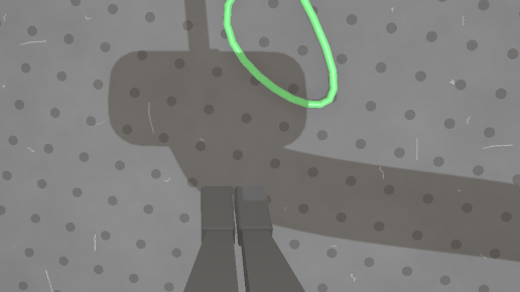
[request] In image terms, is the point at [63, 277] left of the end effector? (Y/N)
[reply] Y
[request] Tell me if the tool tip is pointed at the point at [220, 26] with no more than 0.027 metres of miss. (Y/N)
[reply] N
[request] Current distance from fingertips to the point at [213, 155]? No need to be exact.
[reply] 0.26 metres
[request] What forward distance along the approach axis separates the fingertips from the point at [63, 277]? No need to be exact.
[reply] 0.17 metres
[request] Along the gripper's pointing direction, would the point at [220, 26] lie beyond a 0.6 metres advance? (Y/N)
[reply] N
